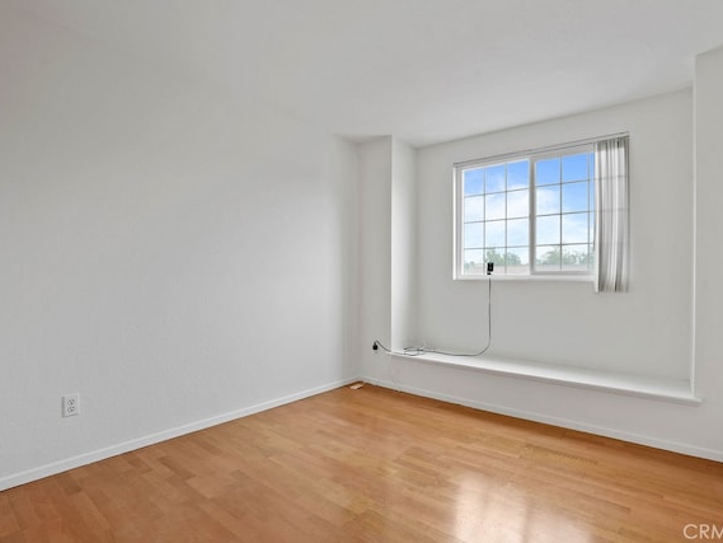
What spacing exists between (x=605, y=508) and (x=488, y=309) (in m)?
2.19

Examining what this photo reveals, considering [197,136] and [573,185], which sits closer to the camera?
[197,136]

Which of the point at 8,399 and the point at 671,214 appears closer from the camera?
the point at 8,399

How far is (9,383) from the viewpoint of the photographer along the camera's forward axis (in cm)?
220

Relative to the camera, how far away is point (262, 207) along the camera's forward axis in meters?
3.47

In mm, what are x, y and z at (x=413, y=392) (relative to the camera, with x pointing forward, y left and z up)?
(3917, -494, -1145)

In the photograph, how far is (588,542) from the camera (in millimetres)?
1735

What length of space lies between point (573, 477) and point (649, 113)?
2.74 meters

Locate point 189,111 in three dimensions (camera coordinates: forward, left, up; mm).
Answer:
(2979, 1235, 1153)

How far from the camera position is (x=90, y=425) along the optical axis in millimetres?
2479

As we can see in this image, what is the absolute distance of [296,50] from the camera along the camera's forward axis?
259cm

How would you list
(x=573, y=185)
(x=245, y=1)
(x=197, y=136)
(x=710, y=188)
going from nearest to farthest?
(x=245, y=1) < (x=710, y=188) < (x=197, y=136) < (x=573, y=185)

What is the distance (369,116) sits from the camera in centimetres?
364

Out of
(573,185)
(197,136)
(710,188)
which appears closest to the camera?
(710,188)

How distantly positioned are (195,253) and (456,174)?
2738 millimetres

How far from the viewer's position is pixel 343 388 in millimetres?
4098

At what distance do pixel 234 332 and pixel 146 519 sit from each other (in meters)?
1.50

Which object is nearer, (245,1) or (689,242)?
(245,1)

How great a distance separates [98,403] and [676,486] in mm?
3314

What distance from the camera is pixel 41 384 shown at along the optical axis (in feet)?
7.54

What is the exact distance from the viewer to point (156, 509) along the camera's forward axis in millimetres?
1991

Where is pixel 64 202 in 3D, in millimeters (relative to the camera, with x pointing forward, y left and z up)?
(2395, 1721, 397)

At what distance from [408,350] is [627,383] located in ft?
6.27
